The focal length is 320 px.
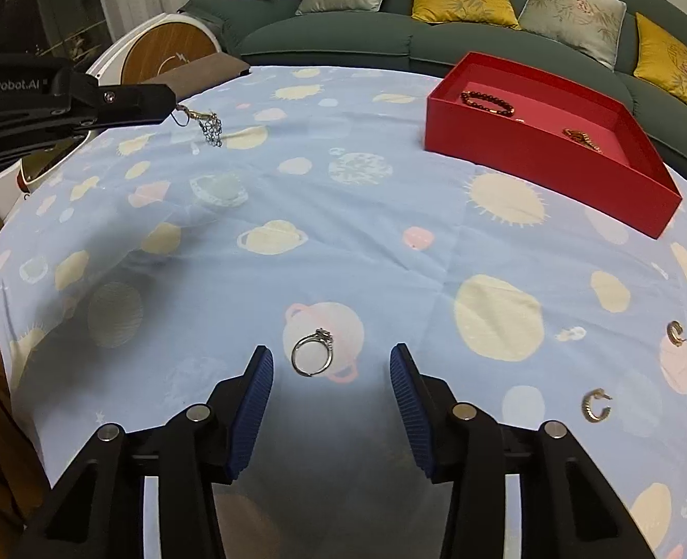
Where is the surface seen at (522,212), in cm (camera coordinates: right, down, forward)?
(12.9, -4.7, 19.9)

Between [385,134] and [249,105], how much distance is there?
0.201m

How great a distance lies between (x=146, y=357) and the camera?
0.152 m

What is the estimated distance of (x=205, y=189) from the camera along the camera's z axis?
0.243m

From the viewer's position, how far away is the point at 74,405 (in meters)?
0.131

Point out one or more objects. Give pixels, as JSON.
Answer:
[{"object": "ring", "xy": [313, 351]}, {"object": "dangling earring", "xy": [207, 125]}]

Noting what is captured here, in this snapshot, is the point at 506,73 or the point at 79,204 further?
the point at 506,73

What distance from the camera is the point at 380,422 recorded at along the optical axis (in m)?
0.127

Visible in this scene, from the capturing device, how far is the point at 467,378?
0.444 ft

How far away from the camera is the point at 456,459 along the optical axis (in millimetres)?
61

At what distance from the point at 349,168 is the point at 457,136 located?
0.093m

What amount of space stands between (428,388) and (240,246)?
0.153 m

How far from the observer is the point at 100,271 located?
0.645ft

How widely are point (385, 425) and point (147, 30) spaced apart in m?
1.263

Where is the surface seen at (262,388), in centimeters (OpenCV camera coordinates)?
(-2.6, 3.6, 9.8)

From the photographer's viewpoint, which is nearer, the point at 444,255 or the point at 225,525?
the point at 225,525

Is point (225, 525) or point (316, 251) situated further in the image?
point (316, 251)

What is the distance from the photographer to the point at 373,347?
150 mm
